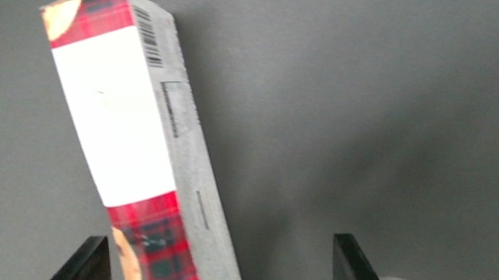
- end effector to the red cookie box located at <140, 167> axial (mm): 14
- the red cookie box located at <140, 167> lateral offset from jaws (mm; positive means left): 36
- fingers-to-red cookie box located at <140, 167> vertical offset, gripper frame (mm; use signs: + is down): -26
